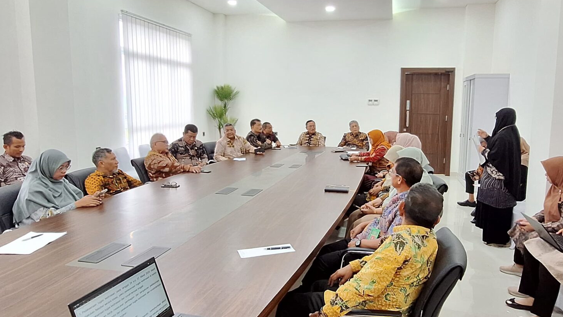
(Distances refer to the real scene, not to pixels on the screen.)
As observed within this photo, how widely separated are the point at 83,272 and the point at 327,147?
551 cm

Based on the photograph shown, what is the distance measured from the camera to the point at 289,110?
28.7 ft

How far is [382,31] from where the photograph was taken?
7.90 m

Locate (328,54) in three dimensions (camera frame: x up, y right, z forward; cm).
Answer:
(227, 108, 832)

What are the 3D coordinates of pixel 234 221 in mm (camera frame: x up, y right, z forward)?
(-399, -280, 2516)

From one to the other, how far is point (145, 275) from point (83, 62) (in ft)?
17.1

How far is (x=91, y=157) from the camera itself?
229 inches

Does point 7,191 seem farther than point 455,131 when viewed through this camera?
No

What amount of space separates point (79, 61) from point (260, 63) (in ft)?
13.2

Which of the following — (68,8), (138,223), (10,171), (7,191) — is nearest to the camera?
(138,223)

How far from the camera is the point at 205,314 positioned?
1399mm

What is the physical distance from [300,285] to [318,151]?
12.7 ft

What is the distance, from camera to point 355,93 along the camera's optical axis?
8252 millimetres

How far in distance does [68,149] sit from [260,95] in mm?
4496

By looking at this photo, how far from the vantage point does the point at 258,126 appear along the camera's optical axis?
665 centimetres

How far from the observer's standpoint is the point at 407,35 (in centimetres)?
774

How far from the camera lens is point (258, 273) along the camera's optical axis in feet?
5.70

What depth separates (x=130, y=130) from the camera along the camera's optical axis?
6718 mm

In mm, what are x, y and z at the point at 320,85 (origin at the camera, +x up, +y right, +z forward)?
(1613, 905, 8464)

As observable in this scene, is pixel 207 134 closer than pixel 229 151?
No

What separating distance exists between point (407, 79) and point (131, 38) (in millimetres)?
5259

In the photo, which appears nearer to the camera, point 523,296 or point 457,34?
point 523,296

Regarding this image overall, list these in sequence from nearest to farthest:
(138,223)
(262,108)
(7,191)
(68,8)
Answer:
(138,223) < (7,191) < (68,8) < (262,108)
